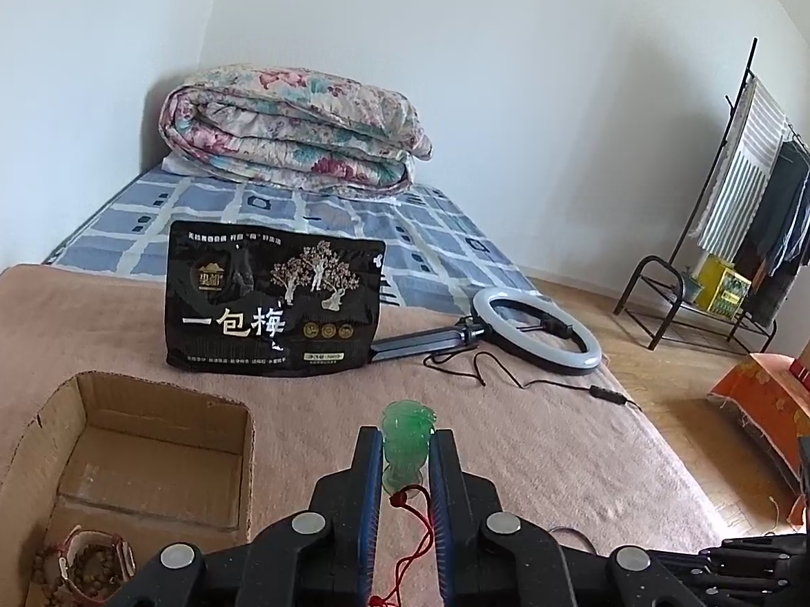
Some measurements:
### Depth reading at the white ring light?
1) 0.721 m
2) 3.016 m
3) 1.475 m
1

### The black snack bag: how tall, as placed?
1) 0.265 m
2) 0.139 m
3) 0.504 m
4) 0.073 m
2

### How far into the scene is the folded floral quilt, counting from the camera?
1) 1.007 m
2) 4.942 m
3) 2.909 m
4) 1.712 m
1

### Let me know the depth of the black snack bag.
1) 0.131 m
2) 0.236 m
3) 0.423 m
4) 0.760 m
3

